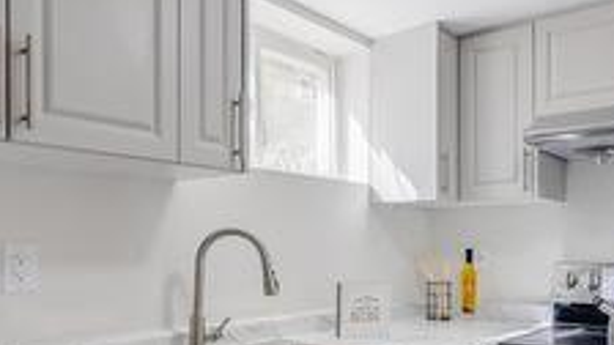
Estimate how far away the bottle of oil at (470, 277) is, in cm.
275.4
